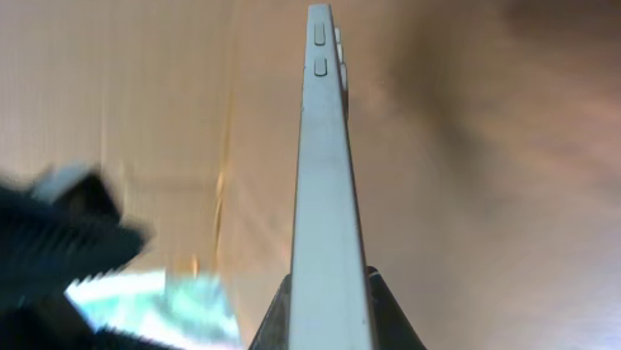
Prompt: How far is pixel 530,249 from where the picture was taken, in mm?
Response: 202 millimeters

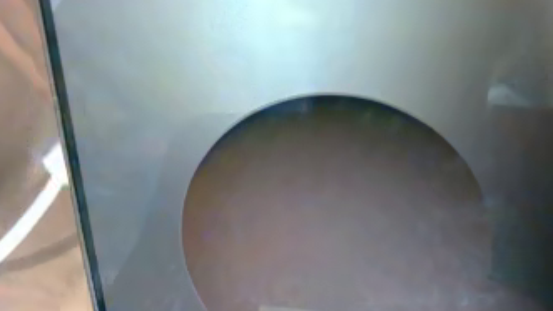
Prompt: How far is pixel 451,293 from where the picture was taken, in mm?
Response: 79 millimeters

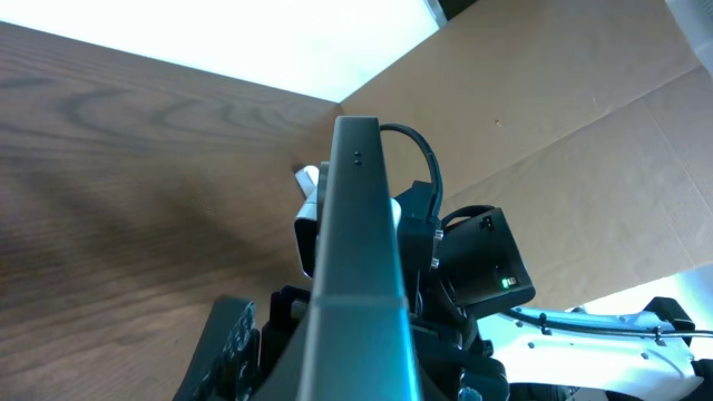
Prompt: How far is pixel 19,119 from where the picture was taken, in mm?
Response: 335 millimeters

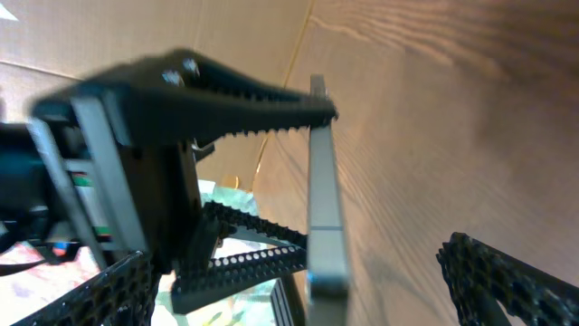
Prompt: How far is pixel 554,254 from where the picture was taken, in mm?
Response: 174 millimeters

